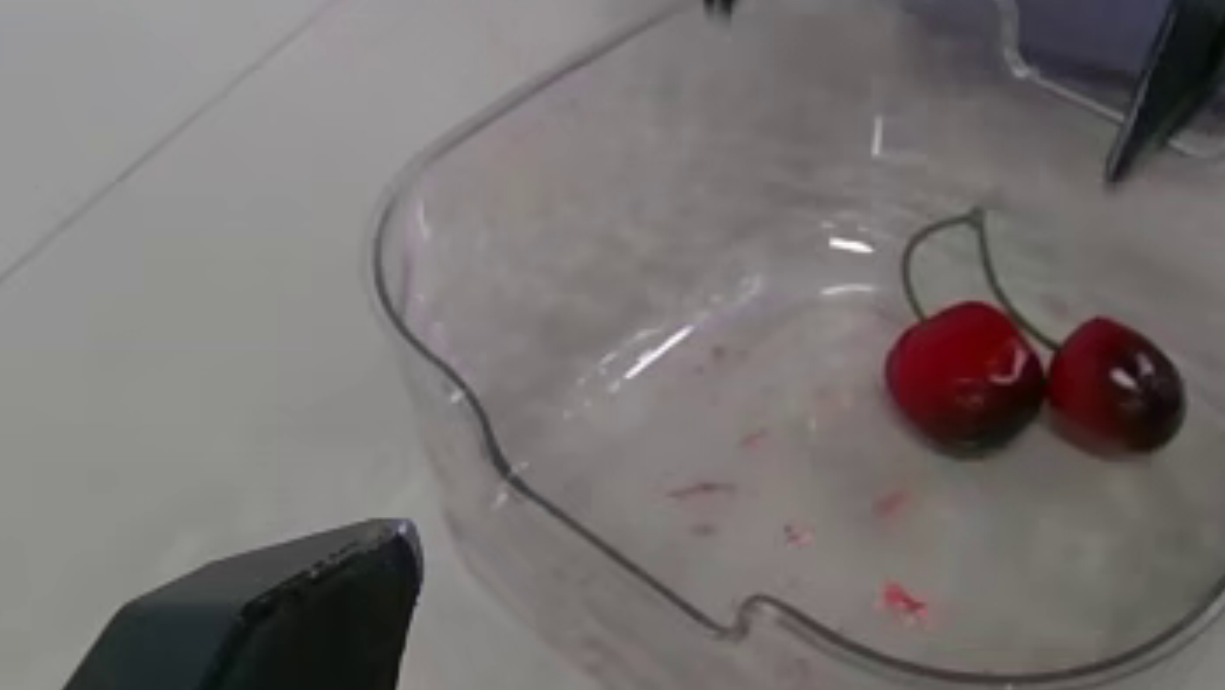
Given a 0.05 m finger opening, is the red cherry at pixel column 964, row 383 too wide?
no

Which way must the bowl at pixel column 638, row 285 move to reach the red cherry at pixel column 964, row 383, left or right?
right

